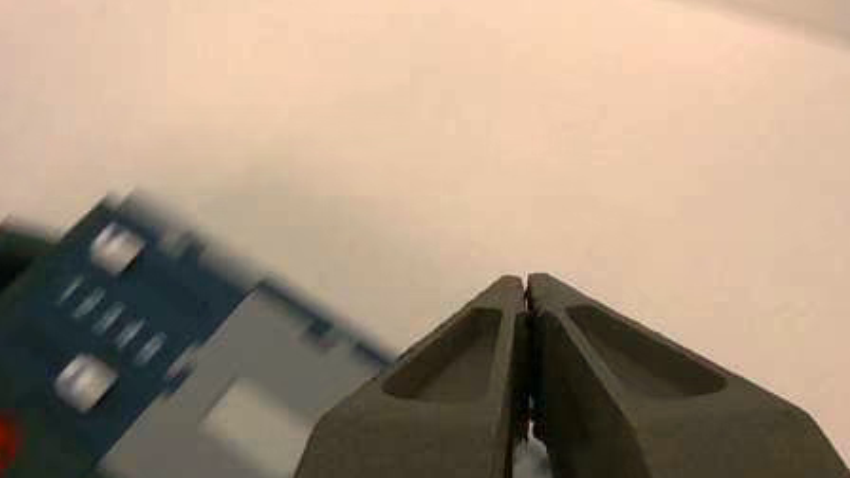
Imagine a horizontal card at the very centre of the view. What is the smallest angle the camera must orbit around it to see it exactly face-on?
33 deg
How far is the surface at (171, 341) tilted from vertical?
88 deg
